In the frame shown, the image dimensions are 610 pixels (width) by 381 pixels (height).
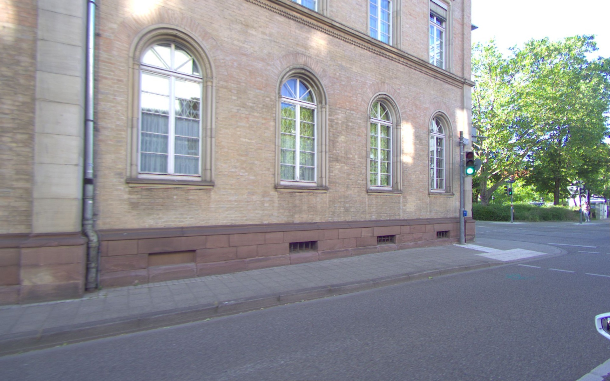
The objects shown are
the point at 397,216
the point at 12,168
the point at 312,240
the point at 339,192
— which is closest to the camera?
the point at 12,168

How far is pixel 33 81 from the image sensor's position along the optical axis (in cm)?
456

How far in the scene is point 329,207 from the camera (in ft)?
26.7

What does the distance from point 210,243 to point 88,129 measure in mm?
2800

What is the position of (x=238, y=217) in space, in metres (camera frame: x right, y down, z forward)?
(-1.48, 0.50, 6.69)

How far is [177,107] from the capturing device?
21.4 feet

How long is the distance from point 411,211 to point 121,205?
322 inches

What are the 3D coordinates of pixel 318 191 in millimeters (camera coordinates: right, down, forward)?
(273, -27, 7941)

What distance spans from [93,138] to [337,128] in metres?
5.43

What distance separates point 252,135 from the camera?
692 centimetres

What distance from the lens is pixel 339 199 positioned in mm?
8355

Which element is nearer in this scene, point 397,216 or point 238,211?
point 238,211

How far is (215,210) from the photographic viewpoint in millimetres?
6380

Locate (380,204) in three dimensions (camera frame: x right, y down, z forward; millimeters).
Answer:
(2196, 345, 9338)

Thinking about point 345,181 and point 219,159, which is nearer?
point 219,159

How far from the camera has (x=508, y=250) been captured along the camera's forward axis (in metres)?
10.0

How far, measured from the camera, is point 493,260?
8.35 meters

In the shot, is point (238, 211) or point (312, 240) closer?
point (238, 211)

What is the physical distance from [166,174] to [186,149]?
0.70 m

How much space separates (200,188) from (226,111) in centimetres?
165

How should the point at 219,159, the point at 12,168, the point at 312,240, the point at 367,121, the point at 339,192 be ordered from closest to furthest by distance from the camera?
the point at 12,168, the point at 219,159, the point at 312,240, the point at 339,192, the point at 367,121

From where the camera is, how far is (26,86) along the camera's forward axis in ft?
15.0

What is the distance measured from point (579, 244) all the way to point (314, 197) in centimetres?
1031
